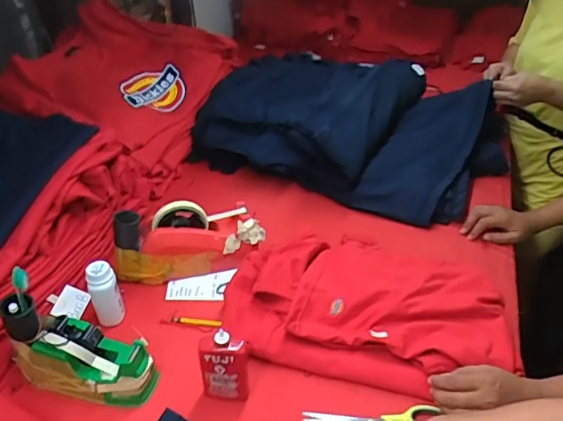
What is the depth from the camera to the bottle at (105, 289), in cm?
70.4
